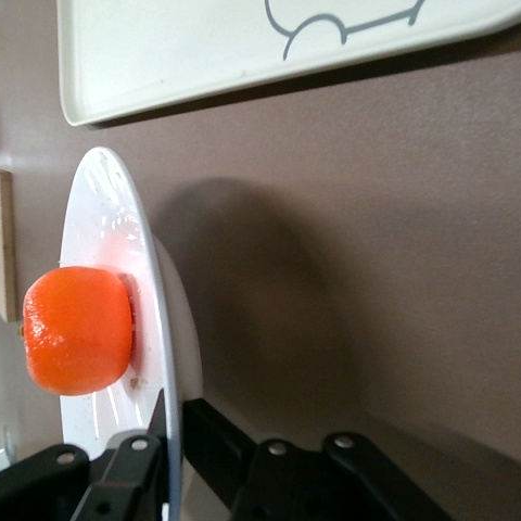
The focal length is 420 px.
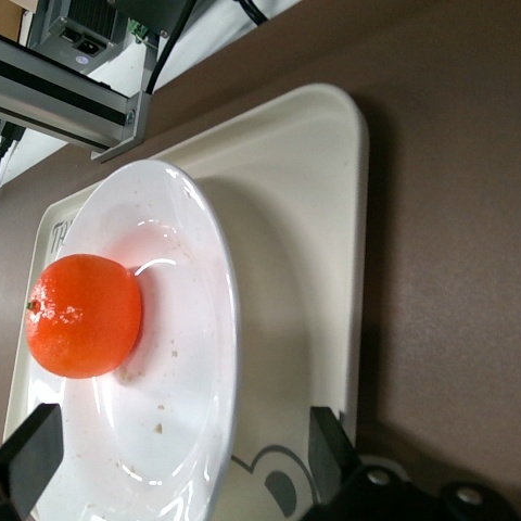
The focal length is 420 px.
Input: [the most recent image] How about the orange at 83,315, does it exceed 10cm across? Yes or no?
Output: no
